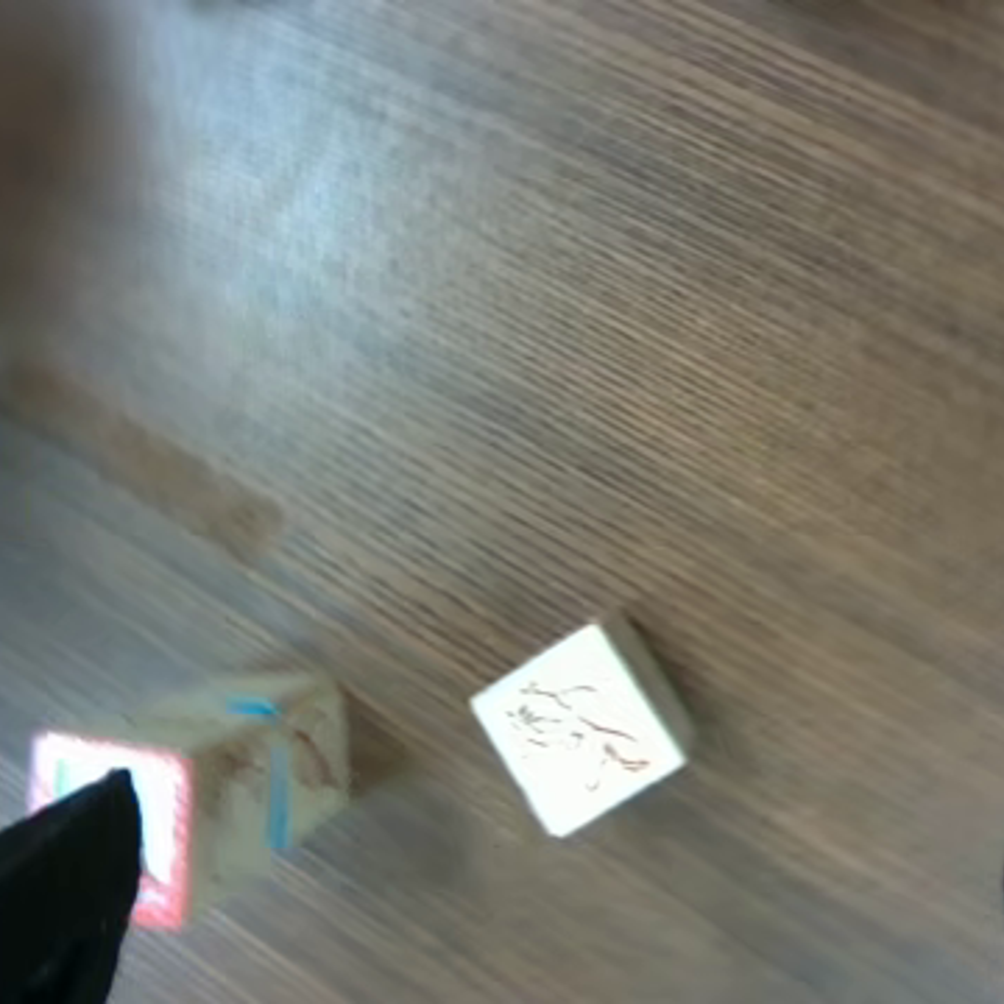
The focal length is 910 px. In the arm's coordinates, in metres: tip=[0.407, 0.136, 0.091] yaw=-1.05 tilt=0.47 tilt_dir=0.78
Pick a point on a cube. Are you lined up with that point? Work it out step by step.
Cube: at (587, 723)
Going straight down, the gripper lands at: (624, 701)
Error right in the image ≈ -0.007 m
Error up in the image ≈ -0.004 m
Image right, in the arm's axes = (cos(yaw), sin(yaw)) = (cos(-1.05), sin(-1.05)) = (0.498, -0.867)
Image up, in the arm's axes = (-sin(yaw), cos(yaw)) = (0.867, 0.498)
Move = error right × image right + error up × image up = -0.007 × (0.498, -0.867) + (-0.004) × (0.867, 0.498) = (-0.007, 0.004) m
Goal = tip + move = (0.407, 0.136) + (-0.007, 0.004) = (0.400, 0.140) m
Length of the move = √((-0.007)² + 0.004²) = 0.008 m
Lined up (within 0.02 m)? 0.008 < 0.02, so yes
